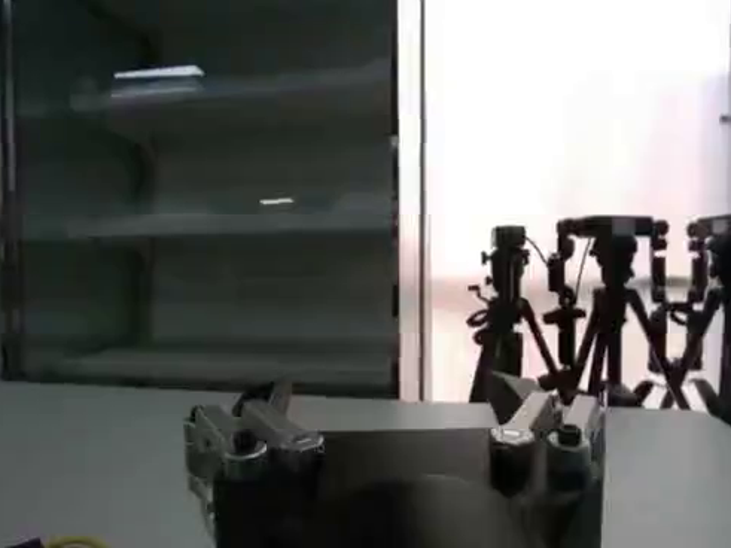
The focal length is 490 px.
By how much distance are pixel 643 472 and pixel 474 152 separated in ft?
4.301

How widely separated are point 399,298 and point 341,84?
1.762ft

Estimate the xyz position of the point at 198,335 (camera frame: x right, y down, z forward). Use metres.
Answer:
(-0.535, 0.199, 1.597)

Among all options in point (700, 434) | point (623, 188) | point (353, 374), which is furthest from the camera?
point (623, 188)

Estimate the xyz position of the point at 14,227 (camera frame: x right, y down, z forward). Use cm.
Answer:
(-85.7, -11.4, 122.0)

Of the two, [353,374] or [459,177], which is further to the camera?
[459,177]

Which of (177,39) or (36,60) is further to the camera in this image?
(177,39)

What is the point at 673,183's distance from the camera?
152.3 centimetres

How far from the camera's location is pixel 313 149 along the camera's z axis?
1.568 metres

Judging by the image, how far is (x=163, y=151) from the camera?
1678mm

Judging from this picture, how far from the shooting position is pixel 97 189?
147.5 centimetres

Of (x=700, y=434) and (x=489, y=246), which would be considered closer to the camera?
(x=700, y=434)

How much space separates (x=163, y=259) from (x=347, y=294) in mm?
639

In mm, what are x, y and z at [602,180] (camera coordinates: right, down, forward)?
(757, -297, 1554)

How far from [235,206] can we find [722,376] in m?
1.431

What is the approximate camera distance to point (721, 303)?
3.824 feet

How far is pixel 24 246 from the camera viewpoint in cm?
123.6

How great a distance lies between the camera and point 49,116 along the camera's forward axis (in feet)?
4.314

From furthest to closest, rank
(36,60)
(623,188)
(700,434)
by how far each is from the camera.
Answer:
1. (623,188)
2. (36,60)
3. (700,434)

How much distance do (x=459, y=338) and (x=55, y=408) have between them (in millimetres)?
1144

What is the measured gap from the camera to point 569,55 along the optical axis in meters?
1.565

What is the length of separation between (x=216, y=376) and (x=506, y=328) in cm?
70.1

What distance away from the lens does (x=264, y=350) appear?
53.99 inches
